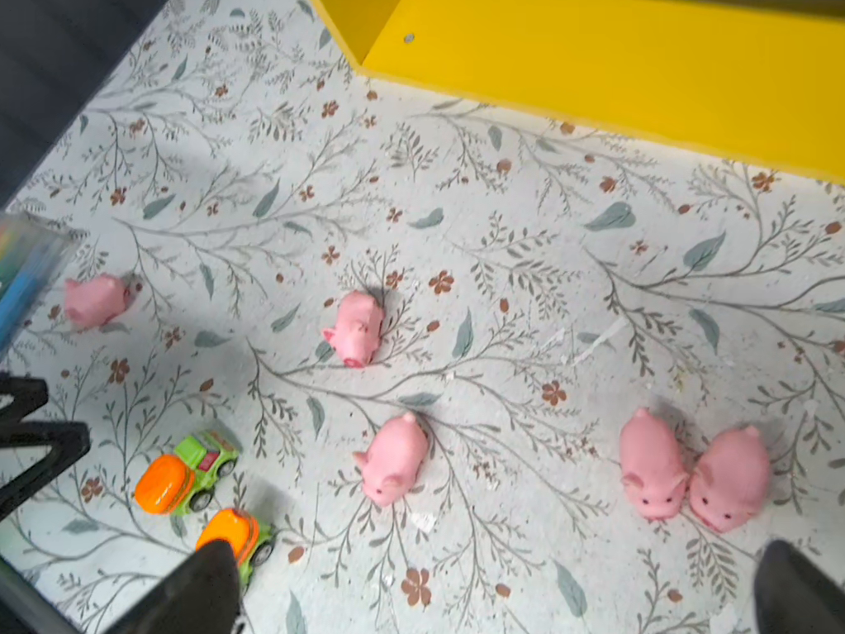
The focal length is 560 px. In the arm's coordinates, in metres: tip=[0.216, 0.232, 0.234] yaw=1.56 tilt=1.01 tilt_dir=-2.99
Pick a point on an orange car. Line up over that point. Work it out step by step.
Orange car: pixel (253, 542)
Where the gripper would land: (603, 583)
Gap right in the picture ≈ -0.192 m
Gap up in the picture ≈ 0.021 m
Picture right, in the arm's axes = (cos(yaw), sin(yaw)) = (cos(1.56), sin(1.56)) = (0.011, 1.000)
Picture up, in the arm's axes = (-sin(yaw), cos(yaw)) = (-1.000, 0.011)
Move = gap right · picture right + gap up · picture up = -0.192 · (0.011, 1.000) + 0.021 · (-1.000, 0.011) = (-0.023, -0.192) m
Goal = tip + move = (0.216, 0.232) + (-0.023, -0.192) = (0.193, 0.040) m
Length of the move = √((-0.023)² + (-0.192)²) = 0.193 m
Lined up to begin with (within 0.02 m)? 0.193 ≥ 0.02, so no
